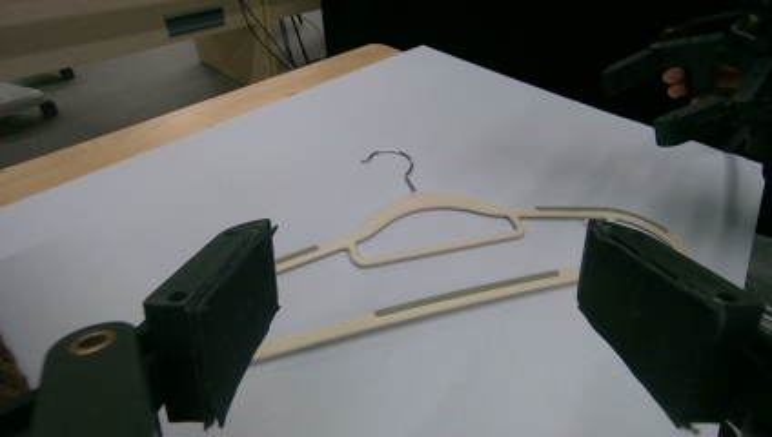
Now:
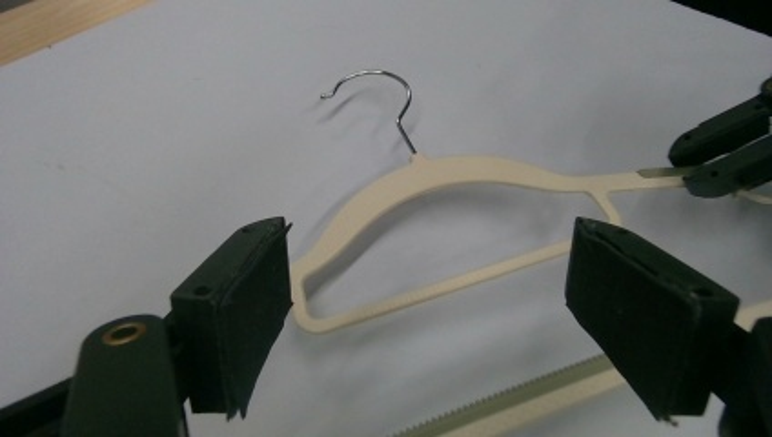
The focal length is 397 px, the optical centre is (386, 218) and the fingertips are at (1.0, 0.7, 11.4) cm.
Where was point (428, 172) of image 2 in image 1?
[422, 196]
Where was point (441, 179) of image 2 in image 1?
[429, 200]
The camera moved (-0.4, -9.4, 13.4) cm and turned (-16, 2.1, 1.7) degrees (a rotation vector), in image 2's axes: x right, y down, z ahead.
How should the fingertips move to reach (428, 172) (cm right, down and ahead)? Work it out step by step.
In image 1: (422, 196)
Lens distortion: small
Without the rotation = (422, 196) rotated by (16, -2.1, -1.7) degrees = (406, 79)
Parallax in y = 79 - 172 = -93 px
Pixels from centre = 79 - 218 = -139 px
Depth = (focal length × move down - pixels from centre × move ahead) / parallax = (397 × (-9.4) - (-139) × 13.4) / (-93) = (-3731.8 - (-1862.6)) / (-93) = -1869.2 / (-93) = 20.1 cm
Right of the camera = (x - centre x) × depth / focal length = (428 - 386) × 20.1 / 397 = 2.1 cm
Down from the camera = (y - centre y) × depth / focal length = (172 - 218) × 20.1 / 397 = -2.3 cm
From the fingertips = (right, down, depth) - fingertips = (2.1, -2.3, 20.1) - (1.0, 0.7, 11.4) = (1.1, -3.0, 8.7) cm
Between the fingers? no
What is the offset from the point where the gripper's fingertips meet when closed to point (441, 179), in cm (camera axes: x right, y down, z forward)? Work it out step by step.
In image 1: (429, 200)
Lens distortion: small
Without the rotation = (429, 200) rotated by (16, -2.1, -1.7) degrees = (414, 84)
Parallax in y = 84 - 179 = -95 px
Pixels from centre = 84 - 218 = -134 px
Depth = (focal length × move down - pixels from centre × move ahead) / parallax = (397 × (-9.4) - (-134) × 13.4) / (-95) = (-3731.8 - (-1795.6)) / (-95) = -1936.2 / (-95) = 20.4 cm
Right of the camera = (x - centre x) × depth / focal length = (441 - 386) × 20.4 / 397 = 2.8 cm
Down from the camera = (y - centre y) × depth / focal length = (179 - 218) × 20.4 / 397 = -2.0 cm
From the fingertips = (right, down, depth) - fingertips = (2.8, -2.0, 20.4) - (1.0, 0.7, 11.4) = (1.8, -2.7, 9.0) cm
Between the fingers? no
